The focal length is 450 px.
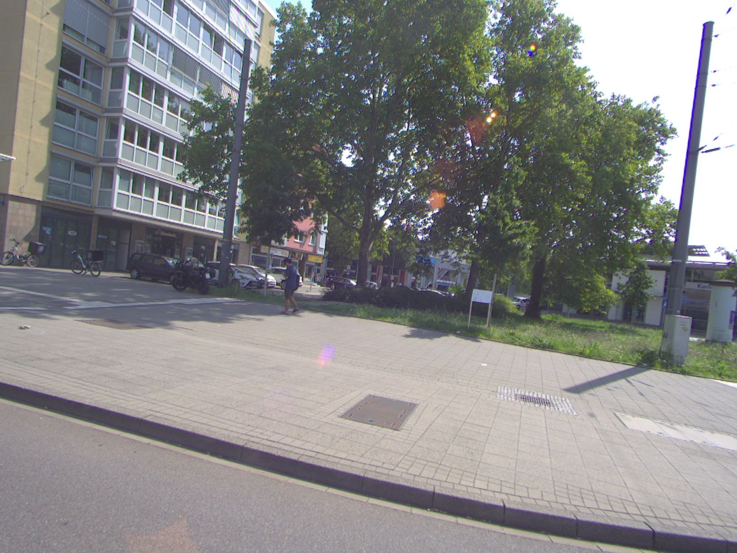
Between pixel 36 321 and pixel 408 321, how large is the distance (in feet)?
32.2

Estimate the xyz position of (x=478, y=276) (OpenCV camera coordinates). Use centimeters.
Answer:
(909, 5, 3763)

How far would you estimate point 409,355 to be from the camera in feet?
31.3

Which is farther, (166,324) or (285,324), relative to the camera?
(285,324)

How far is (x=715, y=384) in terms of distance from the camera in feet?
35.9

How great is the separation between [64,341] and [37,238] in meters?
20.6

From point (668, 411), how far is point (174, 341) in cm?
840

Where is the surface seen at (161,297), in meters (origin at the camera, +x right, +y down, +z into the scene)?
(-6.56, 0.66, 14.36)

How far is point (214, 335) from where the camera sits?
930cm

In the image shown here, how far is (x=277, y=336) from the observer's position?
32.5 ft

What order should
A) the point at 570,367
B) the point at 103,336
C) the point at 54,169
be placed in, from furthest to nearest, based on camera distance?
the point at 54,169
the point at 570,367
the point at 103,336

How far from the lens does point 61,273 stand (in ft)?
66.9

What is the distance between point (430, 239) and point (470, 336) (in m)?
21.0

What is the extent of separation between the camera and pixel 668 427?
642 cm

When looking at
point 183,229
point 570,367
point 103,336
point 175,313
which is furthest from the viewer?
point 183,229

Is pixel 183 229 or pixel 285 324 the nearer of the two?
pixel 285 324

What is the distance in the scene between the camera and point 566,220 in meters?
29.2

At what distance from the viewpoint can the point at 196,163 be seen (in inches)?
844

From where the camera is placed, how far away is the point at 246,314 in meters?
12.7

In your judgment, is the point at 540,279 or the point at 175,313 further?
the point at 540,279

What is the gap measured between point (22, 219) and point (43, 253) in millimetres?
1794

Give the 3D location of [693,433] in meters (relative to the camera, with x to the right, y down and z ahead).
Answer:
(4.48, 2.09, 6.25)

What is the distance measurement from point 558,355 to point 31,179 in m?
24.9
